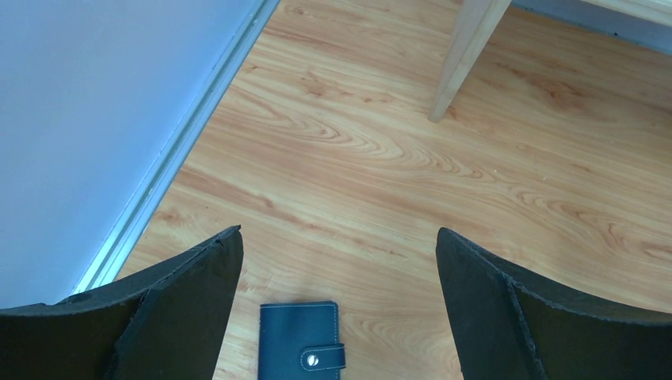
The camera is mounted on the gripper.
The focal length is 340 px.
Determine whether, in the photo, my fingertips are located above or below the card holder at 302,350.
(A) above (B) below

(A)

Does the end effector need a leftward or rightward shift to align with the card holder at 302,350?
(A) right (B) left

(B)

